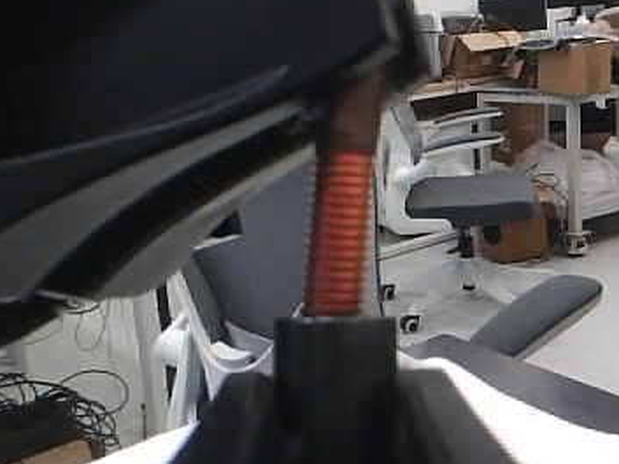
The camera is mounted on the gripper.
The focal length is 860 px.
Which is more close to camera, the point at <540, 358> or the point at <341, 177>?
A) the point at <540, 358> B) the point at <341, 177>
B

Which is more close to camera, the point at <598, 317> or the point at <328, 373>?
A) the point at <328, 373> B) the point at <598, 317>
A

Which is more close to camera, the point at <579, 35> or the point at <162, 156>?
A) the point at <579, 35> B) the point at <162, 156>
B

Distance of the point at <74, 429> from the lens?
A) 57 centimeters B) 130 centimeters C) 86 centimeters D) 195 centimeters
D

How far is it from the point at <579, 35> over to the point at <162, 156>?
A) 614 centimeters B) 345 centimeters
B

